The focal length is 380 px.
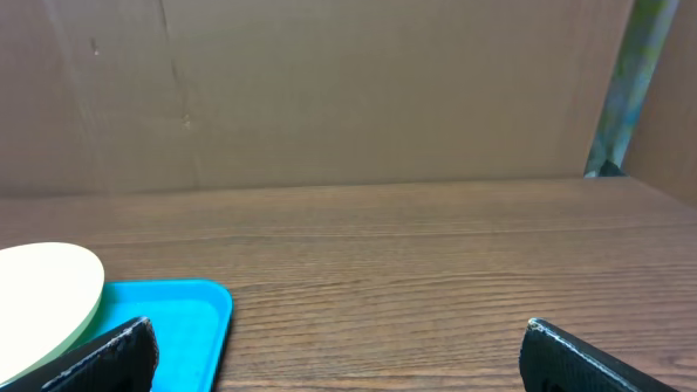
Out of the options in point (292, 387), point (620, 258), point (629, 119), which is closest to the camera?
point (292, 387)

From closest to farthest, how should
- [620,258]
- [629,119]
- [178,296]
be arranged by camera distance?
[178,296], [620,258], [629,119]

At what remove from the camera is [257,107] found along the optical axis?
56.0cm

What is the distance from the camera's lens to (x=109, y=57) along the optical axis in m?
0.512

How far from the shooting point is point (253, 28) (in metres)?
0.511

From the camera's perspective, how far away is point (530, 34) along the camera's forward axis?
541mm

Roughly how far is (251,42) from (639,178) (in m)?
0.639

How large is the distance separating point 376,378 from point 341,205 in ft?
0.986

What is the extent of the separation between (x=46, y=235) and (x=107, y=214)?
77mm

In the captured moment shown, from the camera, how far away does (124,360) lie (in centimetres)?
8.0

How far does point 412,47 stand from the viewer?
53.8cm

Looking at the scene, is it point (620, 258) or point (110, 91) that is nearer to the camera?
point (620, 258)

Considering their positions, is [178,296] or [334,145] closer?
[178,296]

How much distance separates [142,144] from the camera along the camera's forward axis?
573 mm

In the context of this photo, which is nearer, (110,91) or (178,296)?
(178,296)

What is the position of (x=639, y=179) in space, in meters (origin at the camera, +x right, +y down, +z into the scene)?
(0.469, -0.027, 0.624)

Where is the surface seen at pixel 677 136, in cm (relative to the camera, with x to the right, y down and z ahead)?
(47.5, -8.6, 56.0)

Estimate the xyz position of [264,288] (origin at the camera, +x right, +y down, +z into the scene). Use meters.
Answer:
(-0.086, 0.095, 0.385)

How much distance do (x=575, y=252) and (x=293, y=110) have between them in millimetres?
413

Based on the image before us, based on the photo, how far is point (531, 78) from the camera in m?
0.570

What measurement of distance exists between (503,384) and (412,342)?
73 mm

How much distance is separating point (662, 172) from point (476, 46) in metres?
0.346

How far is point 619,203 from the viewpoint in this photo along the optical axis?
557 mm
